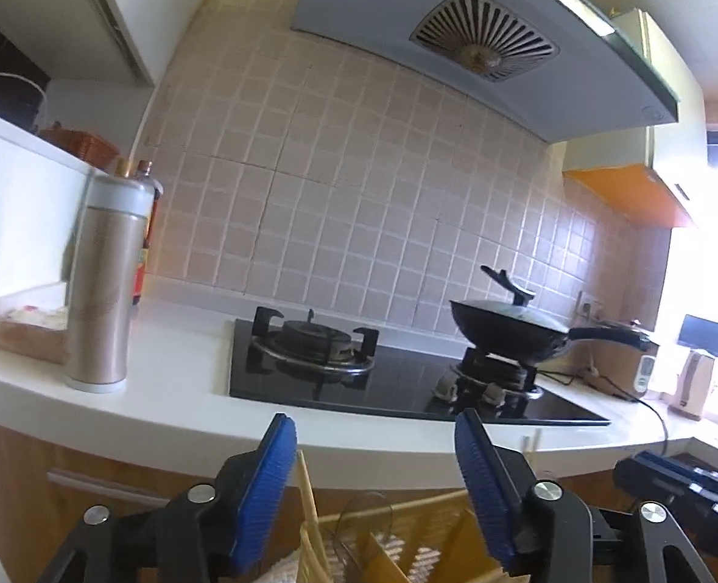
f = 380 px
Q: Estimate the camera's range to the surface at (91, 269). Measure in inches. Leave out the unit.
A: 11.0
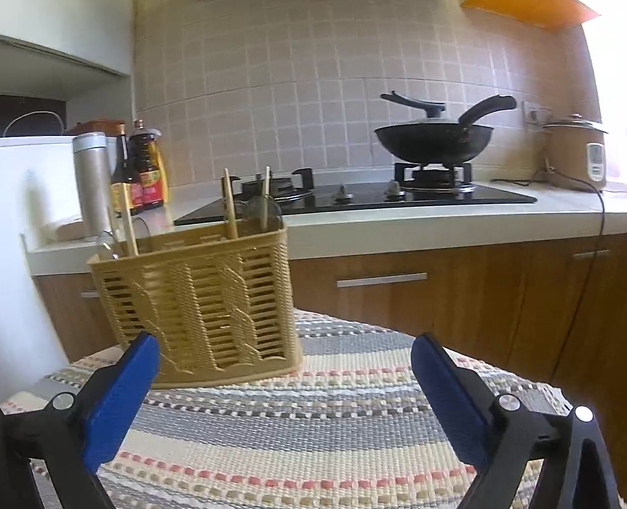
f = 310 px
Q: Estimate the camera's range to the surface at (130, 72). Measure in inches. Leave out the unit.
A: 33.1
